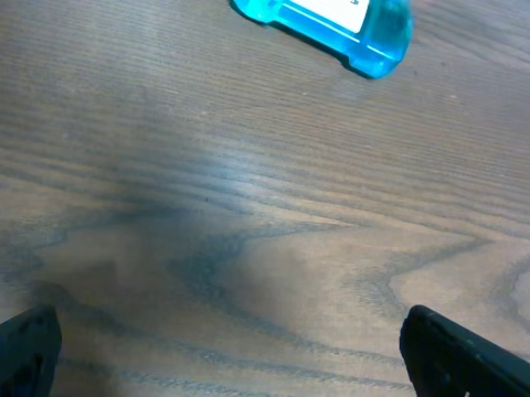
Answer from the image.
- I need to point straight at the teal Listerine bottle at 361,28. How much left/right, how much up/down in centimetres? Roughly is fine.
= 9 to the right, then 7 up
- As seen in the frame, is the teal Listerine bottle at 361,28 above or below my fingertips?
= above
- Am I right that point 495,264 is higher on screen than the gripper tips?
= yes
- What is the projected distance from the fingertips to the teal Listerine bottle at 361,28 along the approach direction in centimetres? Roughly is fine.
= 21
